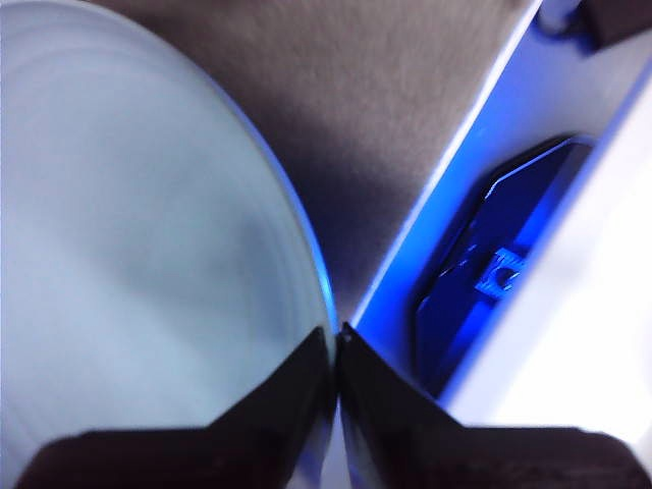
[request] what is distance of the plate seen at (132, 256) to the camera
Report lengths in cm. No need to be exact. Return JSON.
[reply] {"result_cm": 18}
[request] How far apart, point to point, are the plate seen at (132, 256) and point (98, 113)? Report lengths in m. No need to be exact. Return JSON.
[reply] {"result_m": 0.05}
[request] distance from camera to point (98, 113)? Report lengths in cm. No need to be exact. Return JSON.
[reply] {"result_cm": 17}
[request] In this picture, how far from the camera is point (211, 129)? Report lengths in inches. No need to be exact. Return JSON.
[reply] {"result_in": 6}
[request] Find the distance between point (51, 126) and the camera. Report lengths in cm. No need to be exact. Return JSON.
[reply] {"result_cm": 17}
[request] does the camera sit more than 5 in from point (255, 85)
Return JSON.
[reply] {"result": true}
